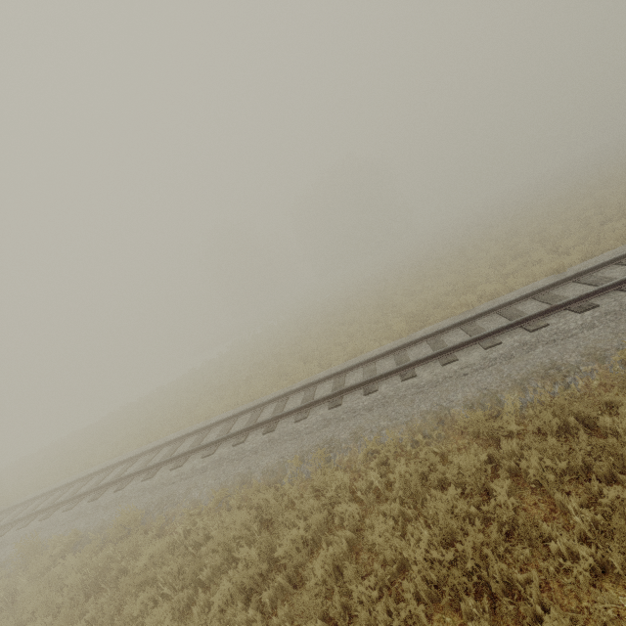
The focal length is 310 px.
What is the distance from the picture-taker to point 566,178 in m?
32.9

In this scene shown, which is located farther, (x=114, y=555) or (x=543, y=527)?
(x=114, y=555)

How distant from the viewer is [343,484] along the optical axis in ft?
20.0

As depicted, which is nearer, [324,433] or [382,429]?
[382,429]

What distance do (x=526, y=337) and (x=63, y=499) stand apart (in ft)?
55.8

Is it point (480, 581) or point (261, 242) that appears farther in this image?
point (261, 242)

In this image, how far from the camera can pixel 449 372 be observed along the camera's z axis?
762cm

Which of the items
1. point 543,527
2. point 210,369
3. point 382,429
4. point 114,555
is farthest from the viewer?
point 210,369

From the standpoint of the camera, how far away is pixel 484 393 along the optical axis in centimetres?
650

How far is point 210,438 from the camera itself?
11.0 metres

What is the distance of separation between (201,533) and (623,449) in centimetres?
772

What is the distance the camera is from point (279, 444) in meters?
8.52

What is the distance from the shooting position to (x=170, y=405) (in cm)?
2111

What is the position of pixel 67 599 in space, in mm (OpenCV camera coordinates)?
(-5468, 6359, 6957)

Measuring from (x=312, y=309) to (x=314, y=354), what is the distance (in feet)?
55.3

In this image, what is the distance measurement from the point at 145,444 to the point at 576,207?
1070 inches

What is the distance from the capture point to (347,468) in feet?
22.4

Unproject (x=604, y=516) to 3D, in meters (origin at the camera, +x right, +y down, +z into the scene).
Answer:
(3.63, 2.54, 3.89)

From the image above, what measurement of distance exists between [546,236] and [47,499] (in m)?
25.3

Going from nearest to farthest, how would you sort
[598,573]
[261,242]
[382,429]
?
[598,573], [382,429], [261,242]

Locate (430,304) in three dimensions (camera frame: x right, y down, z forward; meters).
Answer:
(5.63, -0.40, 14.95)

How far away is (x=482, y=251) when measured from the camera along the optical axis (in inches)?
758
